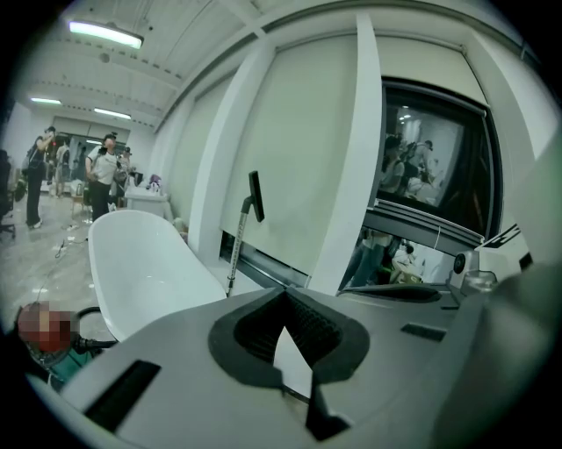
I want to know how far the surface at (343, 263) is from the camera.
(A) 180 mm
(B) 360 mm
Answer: B
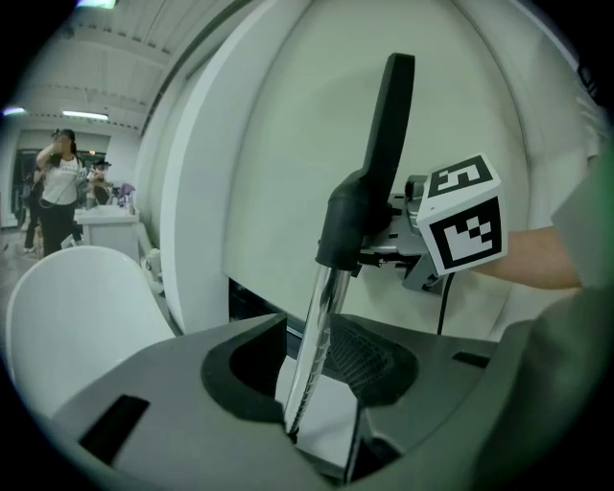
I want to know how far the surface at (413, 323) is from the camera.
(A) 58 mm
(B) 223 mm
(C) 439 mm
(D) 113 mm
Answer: B
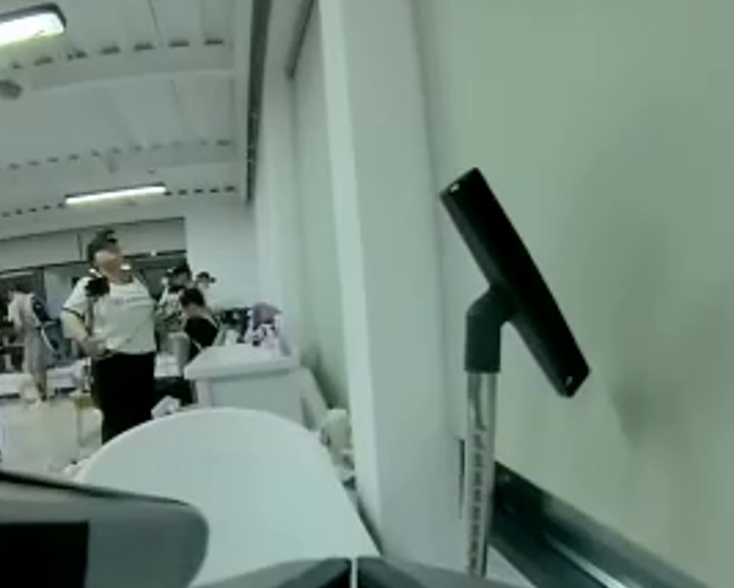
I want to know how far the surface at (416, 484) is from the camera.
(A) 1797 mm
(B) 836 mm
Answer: B
